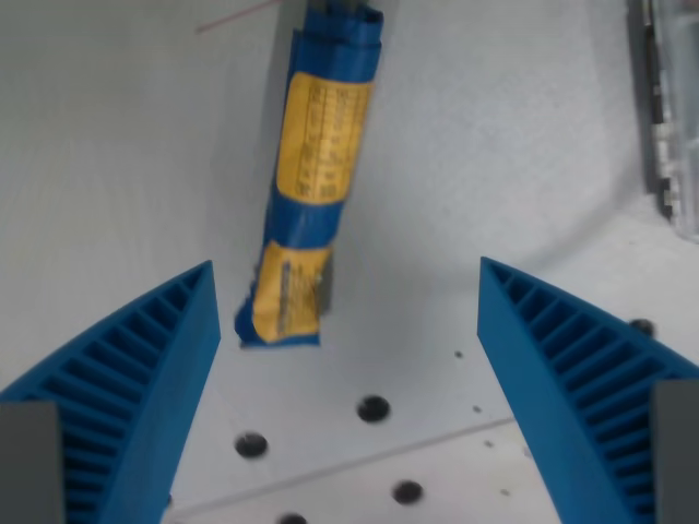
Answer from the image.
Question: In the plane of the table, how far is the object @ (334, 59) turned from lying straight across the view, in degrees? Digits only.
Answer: 79

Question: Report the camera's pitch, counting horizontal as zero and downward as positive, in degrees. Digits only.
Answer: 65

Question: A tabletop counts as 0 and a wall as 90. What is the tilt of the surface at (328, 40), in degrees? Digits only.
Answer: 36

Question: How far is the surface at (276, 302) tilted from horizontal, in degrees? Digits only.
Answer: 12

